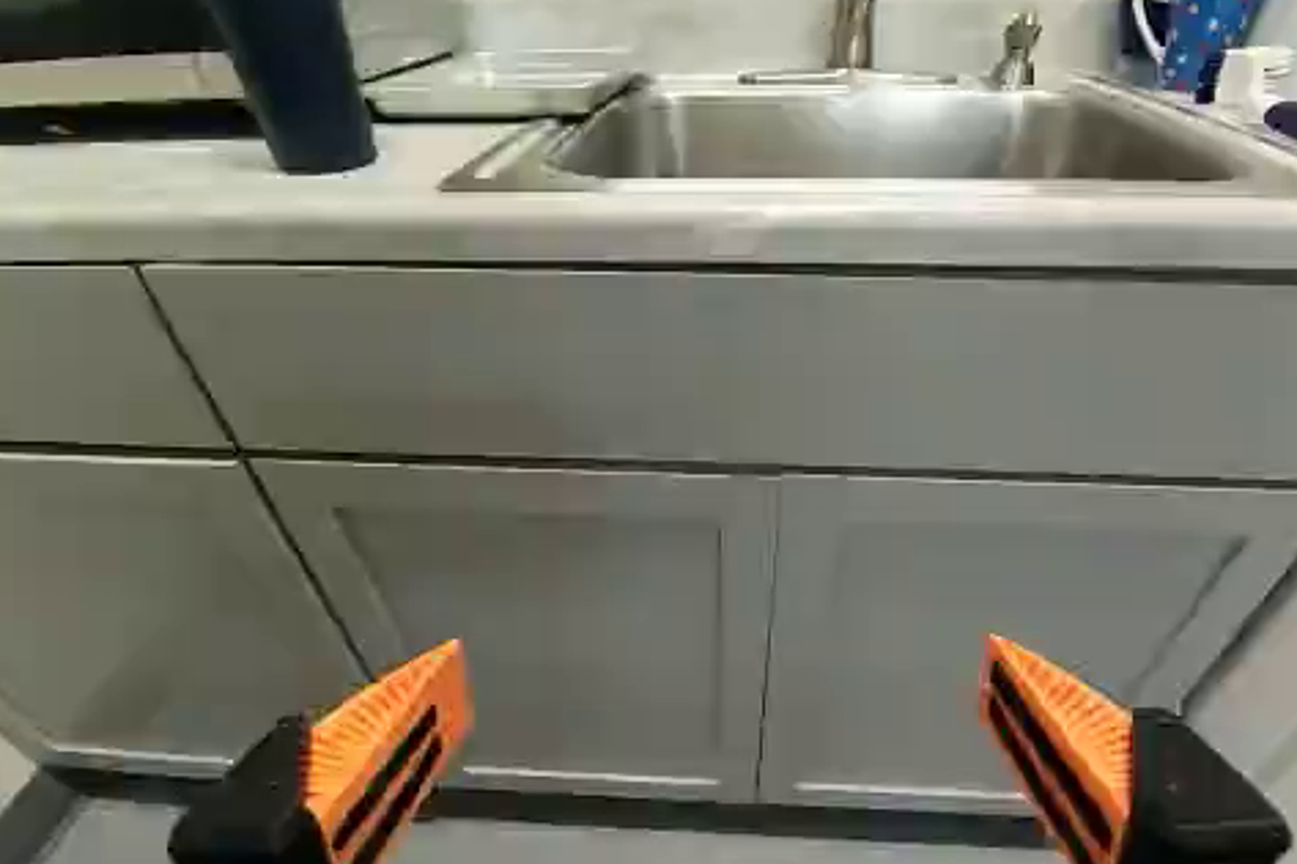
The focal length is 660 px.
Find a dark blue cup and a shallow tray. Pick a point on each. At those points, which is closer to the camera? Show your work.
Dark blue cup: pixel (289, 31), depth: about 42.7 cm
Shallow tray: pixel (503, 94), depth: about 65.2 cm
Compare the depths: 42.7 < 65.2
Answer: dark blue cup
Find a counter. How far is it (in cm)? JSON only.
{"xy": [722, 234], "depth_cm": 42.7}
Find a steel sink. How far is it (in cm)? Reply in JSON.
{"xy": [900, 144], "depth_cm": 79.1}
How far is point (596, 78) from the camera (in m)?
0.828
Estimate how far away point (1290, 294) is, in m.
0.426
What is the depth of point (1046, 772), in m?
0.146
